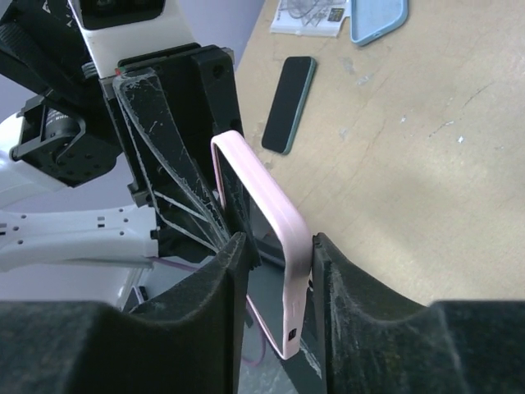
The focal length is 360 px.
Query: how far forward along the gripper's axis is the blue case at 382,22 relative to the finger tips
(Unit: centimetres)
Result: Along where the gripper points, the separation between its tips and the blue case at 382,22 is 35.4 cm.
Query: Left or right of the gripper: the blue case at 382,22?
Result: For alignment with the blue case at 382,22, the direction of travel is right.
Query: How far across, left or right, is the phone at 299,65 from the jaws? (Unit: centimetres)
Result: The TCP must translate sideways to align with the phone at 299,65, by 2.5 cm to the right.
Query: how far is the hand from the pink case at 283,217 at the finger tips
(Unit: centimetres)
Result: The pink case at 283,217 lies roughly 2.1 cm from the fingertips.
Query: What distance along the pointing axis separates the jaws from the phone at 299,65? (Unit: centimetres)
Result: The axial distance from the jaws to the phone at 299,65 is 40.7 cm.
